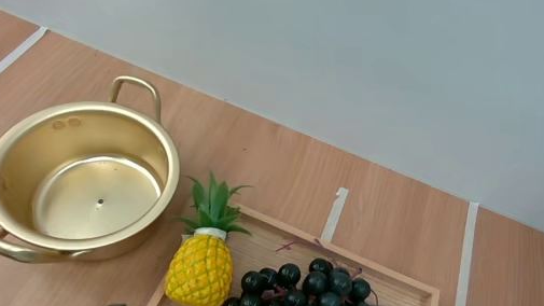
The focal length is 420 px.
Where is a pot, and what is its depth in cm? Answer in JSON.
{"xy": [81, 177], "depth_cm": 44.9}
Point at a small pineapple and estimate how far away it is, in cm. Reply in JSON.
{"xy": [200, 269], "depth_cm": 35.7}
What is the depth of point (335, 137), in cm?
52.9
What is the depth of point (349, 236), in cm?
47.8
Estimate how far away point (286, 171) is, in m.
0.51
